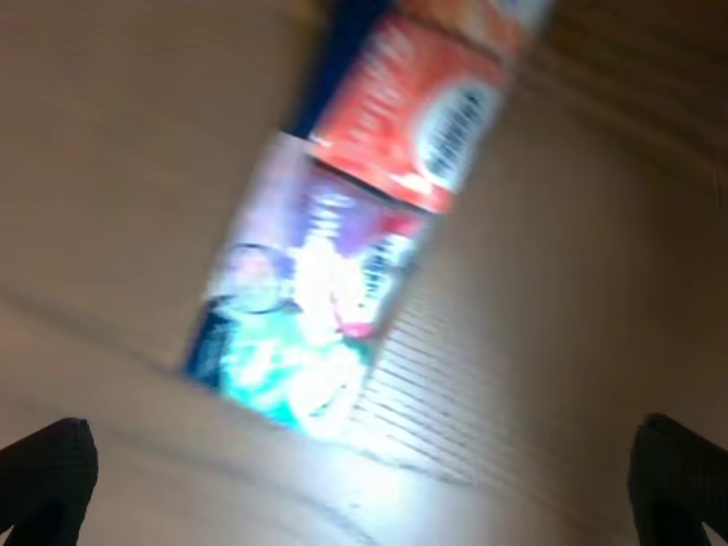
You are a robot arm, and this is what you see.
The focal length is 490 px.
**How much is the width of the orange pack located at 414,105, in meters? Leave out the unit.**
0.046

